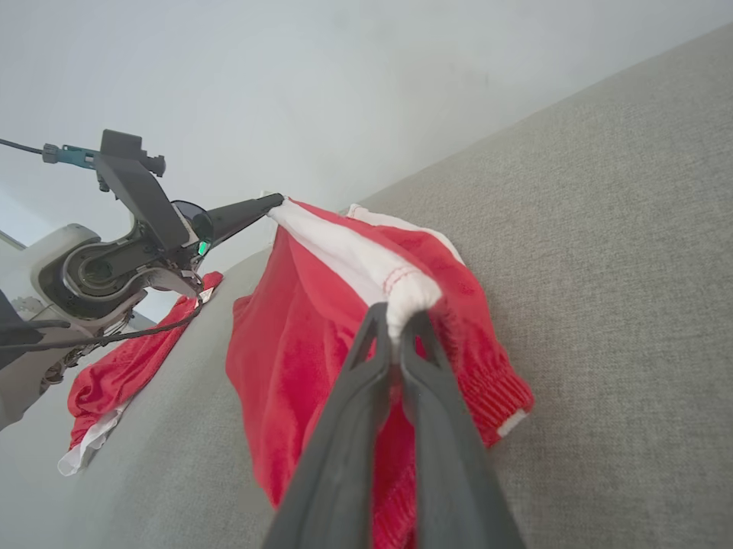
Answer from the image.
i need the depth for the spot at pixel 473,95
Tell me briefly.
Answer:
The range from the camera to the spot at pixel 473,95 is 0.487m.
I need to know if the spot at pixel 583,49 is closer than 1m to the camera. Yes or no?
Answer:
yes
